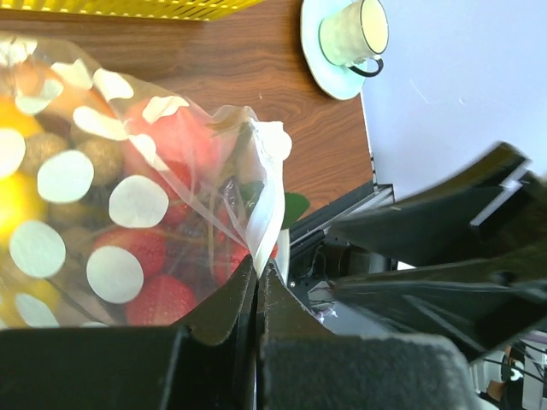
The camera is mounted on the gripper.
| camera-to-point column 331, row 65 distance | 59.4 cm |
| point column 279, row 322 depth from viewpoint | 8.1 cm |
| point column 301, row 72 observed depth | 55.5 cm |
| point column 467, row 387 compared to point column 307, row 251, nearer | Point column 467, row 387 |
